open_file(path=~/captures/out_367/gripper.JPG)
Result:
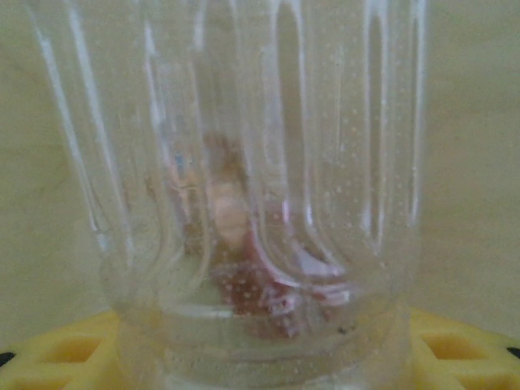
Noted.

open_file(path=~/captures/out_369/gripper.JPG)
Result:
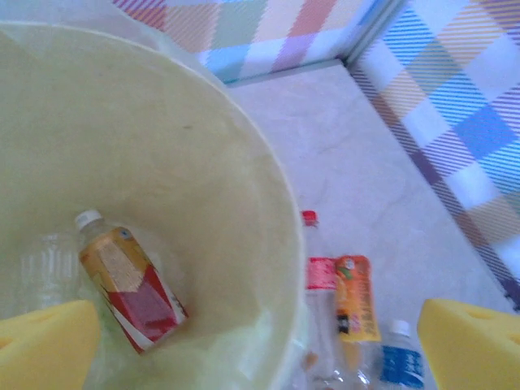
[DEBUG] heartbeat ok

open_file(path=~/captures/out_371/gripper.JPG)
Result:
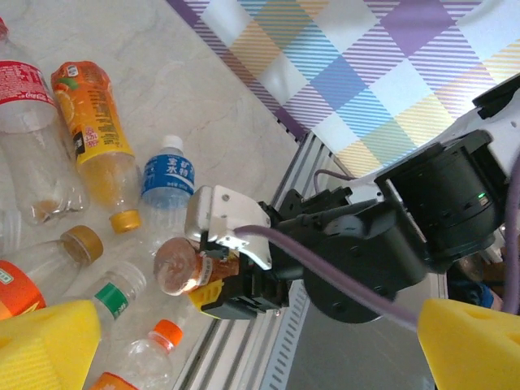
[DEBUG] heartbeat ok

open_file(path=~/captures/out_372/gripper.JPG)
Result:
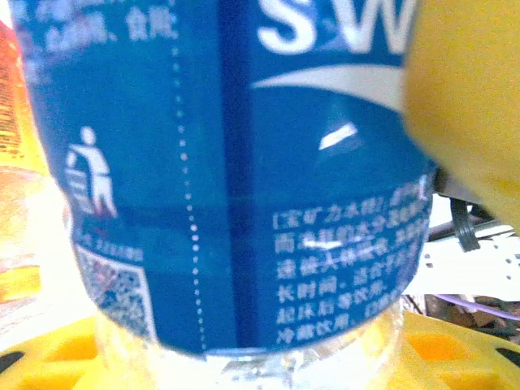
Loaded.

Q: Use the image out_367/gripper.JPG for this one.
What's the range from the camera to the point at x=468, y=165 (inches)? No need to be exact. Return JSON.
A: {"estimate_in": 7}
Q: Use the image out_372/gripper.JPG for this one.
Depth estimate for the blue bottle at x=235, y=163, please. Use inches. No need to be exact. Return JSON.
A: {"estimate_in": 2}
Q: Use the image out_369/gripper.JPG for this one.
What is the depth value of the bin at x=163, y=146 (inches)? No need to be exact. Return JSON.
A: {"estimate_in": 11}
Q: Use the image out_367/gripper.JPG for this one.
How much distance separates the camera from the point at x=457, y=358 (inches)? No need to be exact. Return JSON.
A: {"estimate_in": 3}
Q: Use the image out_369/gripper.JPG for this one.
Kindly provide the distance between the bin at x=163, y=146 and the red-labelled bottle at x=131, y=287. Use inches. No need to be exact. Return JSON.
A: {"estimate_in": 7}
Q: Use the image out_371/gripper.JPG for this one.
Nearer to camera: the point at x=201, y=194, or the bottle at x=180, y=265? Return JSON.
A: {"estimate": "point at x=201, y=194"}
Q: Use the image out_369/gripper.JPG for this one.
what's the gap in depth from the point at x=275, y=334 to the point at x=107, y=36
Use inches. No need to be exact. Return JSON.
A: {"estimate_in": 1}
